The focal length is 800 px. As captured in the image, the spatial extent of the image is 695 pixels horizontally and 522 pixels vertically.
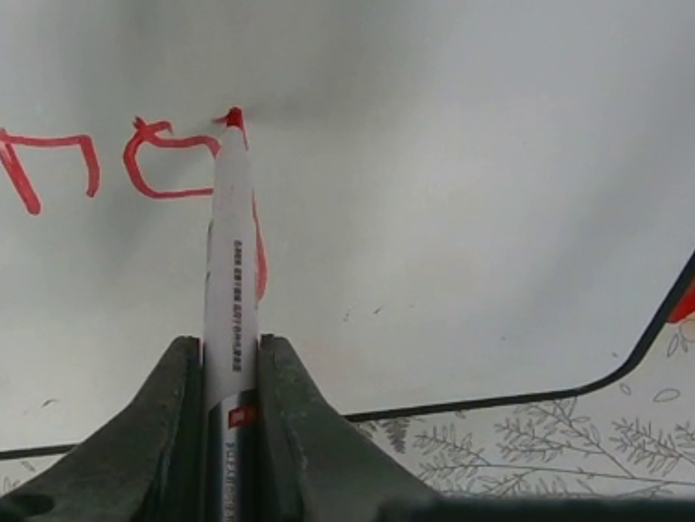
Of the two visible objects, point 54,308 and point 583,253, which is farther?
point 583,253

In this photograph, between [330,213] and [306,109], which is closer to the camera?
[306,109]

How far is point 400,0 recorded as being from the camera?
17.4 cm

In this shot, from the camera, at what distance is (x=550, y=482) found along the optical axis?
1.156ft

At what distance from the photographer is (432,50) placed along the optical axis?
18.6 centimetres

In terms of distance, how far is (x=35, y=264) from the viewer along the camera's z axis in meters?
0.216

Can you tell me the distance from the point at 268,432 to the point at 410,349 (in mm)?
188

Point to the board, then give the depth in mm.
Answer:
[459, 26], 183 mm

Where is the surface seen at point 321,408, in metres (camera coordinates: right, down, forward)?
(-0.004, 0.020, 0.106)

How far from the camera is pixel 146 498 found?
0.073 m

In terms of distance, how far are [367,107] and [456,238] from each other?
0.204 feet

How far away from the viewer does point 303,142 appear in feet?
0.658

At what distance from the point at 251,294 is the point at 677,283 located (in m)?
0.186

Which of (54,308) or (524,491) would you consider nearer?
(54,308)

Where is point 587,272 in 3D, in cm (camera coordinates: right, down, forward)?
(7.6, 0.4, 27.0)

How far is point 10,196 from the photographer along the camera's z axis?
0.194 m

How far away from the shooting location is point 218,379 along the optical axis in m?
0.123

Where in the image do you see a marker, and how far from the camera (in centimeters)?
(233, 248), 15.5 centimeters

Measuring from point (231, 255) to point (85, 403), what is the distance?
0.151 meters
